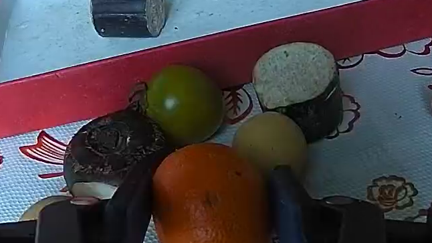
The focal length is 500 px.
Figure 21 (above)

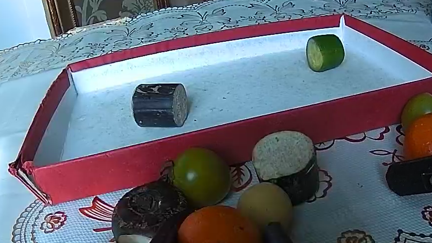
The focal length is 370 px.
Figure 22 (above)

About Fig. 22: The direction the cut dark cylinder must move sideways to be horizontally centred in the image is left.
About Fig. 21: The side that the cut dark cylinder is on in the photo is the right.
